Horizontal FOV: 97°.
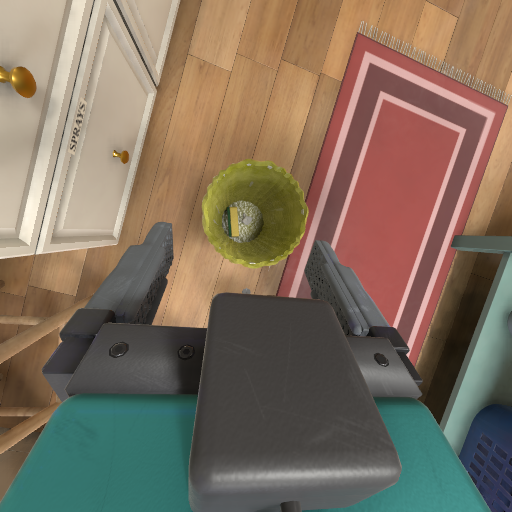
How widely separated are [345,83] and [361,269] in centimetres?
65.3

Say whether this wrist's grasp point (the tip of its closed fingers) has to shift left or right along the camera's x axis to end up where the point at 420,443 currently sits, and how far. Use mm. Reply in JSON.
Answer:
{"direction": "right", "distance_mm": 48}

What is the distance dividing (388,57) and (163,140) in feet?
2.695

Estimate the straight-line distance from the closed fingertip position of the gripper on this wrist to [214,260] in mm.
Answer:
641

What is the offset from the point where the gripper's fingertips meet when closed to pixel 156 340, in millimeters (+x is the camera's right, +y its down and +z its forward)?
(-20, 29, -92)

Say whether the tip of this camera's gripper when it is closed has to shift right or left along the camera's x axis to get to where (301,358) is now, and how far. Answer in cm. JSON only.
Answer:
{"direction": "right", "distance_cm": 1.7}

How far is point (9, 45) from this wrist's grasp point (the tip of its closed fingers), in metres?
0.362

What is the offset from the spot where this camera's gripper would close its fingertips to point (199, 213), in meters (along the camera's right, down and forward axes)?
(-0.182, -0.138, 0.603)

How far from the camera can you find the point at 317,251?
0.495 ft

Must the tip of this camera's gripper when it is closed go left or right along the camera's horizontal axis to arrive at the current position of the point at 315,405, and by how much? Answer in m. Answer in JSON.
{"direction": "right", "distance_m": 0.018}

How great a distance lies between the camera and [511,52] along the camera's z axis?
2.786 ft

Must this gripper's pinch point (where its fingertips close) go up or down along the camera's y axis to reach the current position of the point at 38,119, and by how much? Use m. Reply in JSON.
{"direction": "up", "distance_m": 0.181}

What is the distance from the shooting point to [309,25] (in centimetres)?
74.4

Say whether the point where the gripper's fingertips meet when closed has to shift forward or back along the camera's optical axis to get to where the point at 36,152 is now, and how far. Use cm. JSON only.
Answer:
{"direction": "forward", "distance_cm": 16.8}

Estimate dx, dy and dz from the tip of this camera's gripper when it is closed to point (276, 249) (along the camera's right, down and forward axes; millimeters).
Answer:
(54, -9, 342)

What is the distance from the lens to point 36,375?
0.747 meters

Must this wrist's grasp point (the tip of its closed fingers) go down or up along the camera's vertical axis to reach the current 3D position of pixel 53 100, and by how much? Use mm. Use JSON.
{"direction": "up", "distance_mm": 219}

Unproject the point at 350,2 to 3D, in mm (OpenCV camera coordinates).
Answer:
(314, -843, 753)

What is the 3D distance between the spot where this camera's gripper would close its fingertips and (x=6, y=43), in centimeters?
36.0

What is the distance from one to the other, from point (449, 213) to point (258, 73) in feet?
2.859
